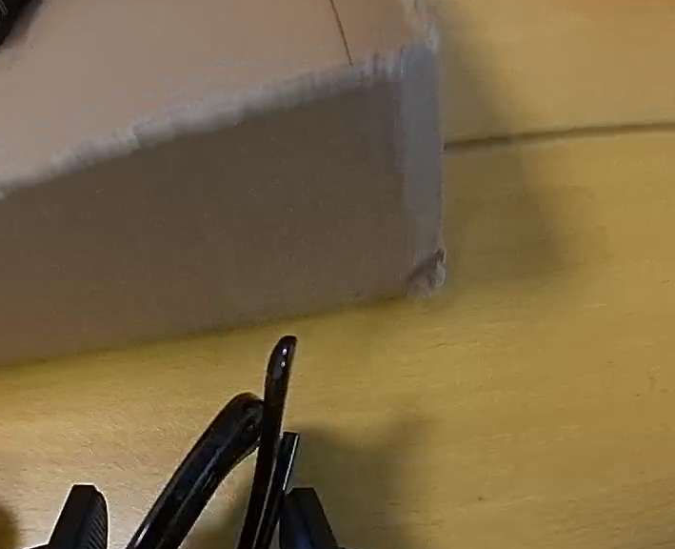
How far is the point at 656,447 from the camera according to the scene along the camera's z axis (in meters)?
0.132

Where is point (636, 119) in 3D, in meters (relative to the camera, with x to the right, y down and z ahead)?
(0.116, -0.060, 0.197)

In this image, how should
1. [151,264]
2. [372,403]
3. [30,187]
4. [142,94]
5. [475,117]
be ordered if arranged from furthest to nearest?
1. [142,94]
2. [475,117]
3. [372,403]
4. [151,264]
5. [30,187]

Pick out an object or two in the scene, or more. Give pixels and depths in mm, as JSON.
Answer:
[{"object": "cardboard box", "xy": [188, 220], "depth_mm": 115}, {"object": "yellow counter", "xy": [665, 354], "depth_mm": 146}]

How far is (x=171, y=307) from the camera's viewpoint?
0.145 m

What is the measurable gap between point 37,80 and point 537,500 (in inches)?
10.84

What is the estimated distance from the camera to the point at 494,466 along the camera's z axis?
135 millimetres

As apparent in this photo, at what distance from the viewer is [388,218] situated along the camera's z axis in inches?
5.07

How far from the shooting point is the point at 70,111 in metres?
0.231

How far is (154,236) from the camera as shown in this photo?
0.118 m

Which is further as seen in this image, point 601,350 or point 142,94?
point 142,94

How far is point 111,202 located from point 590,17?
0.236m

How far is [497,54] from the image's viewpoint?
0.223 meters

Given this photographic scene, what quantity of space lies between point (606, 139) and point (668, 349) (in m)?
0.081

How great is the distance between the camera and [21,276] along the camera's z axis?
11.9 cm

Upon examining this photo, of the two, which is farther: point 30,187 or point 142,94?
point 142,94

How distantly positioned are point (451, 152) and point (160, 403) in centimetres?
12.4

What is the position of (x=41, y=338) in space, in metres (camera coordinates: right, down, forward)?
(-0.082, 0.017, 0.147)
